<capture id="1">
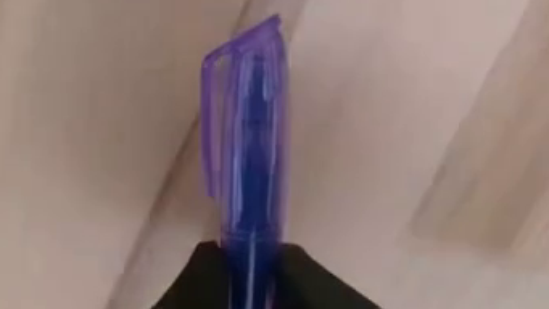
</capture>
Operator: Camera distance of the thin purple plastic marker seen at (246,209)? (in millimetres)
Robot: 104
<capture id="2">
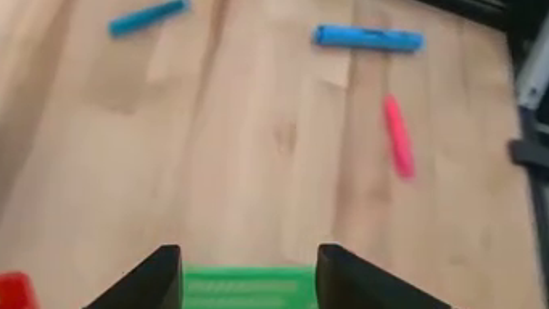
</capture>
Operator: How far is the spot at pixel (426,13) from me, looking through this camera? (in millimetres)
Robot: 628
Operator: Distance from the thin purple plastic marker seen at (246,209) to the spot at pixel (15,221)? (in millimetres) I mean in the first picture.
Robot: 52
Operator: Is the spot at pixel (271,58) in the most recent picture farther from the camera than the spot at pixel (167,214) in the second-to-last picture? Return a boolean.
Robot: true
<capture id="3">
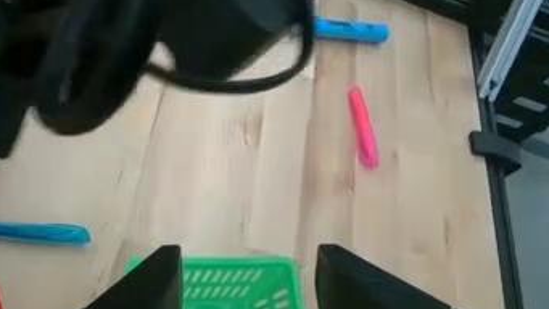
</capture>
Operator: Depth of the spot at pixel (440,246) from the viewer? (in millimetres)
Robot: 482
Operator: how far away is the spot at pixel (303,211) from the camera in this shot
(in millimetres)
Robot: 440
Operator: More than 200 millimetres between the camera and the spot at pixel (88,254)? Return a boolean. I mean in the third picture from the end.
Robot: false
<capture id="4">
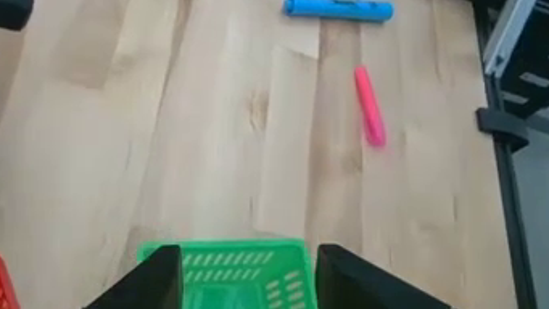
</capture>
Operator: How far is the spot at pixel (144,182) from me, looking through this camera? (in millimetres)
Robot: 383
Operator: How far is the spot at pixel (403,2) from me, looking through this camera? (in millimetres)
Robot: 614
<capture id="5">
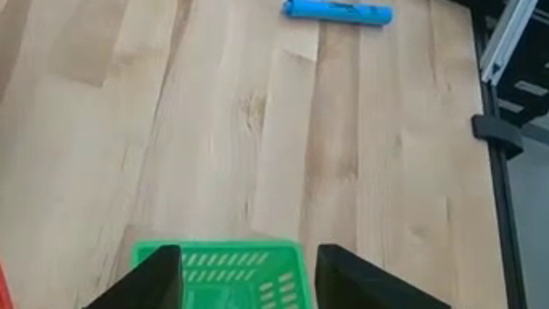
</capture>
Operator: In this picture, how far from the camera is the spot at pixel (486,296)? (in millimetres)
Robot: 470
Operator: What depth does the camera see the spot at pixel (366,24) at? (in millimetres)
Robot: 575
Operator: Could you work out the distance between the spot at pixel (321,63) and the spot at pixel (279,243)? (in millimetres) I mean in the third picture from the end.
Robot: 206
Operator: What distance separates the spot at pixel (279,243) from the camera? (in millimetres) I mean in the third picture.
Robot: 415
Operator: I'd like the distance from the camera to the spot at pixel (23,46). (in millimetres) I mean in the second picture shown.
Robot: 412
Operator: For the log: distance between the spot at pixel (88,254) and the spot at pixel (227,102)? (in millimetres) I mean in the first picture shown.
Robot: 48
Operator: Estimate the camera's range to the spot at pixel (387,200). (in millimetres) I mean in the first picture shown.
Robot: 125
